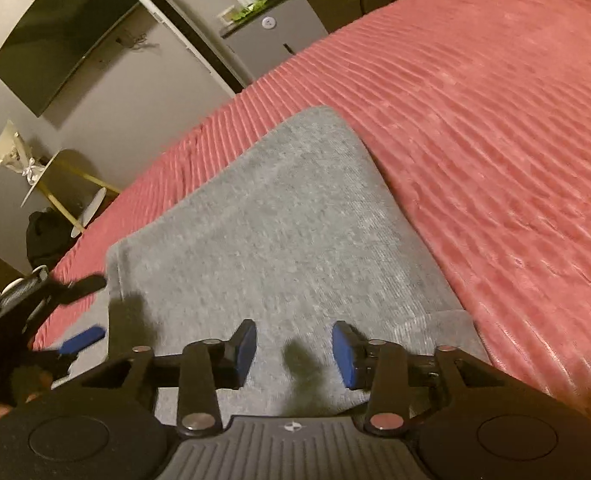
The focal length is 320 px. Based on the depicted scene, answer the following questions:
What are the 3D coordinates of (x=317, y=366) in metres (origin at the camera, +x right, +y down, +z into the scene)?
(0.011, 0.063, 0.150)

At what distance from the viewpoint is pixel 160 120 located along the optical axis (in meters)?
1.72

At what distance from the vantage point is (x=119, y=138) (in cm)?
170.5

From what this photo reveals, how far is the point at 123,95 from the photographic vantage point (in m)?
1.55

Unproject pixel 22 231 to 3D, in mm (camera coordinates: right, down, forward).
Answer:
(-2141, -99, 1816)

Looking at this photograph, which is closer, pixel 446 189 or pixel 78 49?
pixel 446 189

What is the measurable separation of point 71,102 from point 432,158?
6.750 feet

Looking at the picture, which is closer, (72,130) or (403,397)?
(403,397)

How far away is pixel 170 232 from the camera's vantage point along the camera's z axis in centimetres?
31.4

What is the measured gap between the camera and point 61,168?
162.2 cm

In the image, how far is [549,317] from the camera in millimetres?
125

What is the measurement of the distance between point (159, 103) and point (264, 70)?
2.521 ft

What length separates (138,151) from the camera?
1.80 metres

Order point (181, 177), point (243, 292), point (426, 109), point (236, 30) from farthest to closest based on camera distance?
point (236, 30), point (181, 177), point (426, 109), point (243, 292)

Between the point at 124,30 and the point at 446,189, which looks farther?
the point at 124,30

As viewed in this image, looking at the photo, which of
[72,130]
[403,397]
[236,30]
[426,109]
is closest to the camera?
[403,397]

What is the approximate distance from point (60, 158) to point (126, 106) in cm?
55.9

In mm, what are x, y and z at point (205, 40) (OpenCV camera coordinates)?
(-431, -969, 1278)

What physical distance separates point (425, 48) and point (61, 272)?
2.723 feet

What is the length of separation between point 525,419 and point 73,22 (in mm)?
2021

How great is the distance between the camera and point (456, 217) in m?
0.19

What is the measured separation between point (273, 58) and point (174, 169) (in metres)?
1.03

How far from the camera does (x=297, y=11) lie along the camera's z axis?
111.7 centimetres
